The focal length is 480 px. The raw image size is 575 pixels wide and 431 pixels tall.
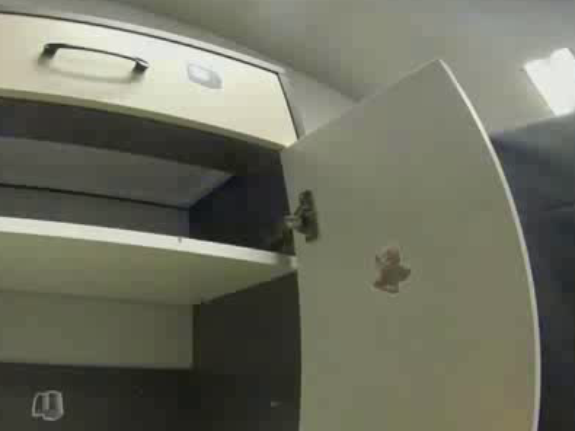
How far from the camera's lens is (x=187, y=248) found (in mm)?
462

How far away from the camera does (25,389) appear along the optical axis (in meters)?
0.503

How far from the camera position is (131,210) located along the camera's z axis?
70.9 cm

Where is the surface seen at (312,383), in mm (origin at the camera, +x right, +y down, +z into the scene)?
(35, 188, 463)

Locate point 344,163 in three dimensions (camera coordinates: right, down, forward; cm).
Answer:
(6.5, -6.3, 50.4)

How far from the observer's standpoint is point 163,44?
0.561 metres

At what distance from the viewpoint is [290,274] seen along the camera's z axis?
1.832 feet

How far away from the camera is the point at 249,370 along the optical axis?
57.4cm

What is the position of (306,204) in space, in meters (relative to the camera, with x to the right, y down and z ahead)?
(0.022, -0.014, 0.532)

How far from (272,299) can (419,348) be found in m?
0.240

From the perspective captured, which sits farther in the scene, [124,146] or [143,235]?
[124,146]

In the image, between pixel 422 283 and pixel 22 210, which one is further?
pixel 22 210

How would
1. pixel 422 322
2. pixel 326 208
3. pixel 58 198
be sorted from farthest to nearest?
1. pixel 58 198
2. pixel 326 208
3. pixel 422 322

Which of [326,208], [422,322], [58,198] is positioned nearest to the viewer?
[422,322]

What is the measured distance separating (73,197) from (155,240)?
0.965 feet

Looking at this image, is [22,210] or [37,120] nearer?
[37,120]

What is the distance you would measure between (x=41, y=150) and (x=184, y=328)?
14.80 inches

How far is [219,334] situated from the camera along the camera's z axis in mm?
652

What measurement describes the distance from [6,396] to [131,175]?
0.396 m

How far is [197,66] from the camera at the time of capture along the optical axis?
1.874ft

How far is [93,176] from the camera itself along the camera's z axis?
61.9 cm

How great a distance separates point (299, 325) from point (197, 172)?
0.923 feet

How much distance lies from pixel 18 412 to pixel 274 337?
1.192 feet
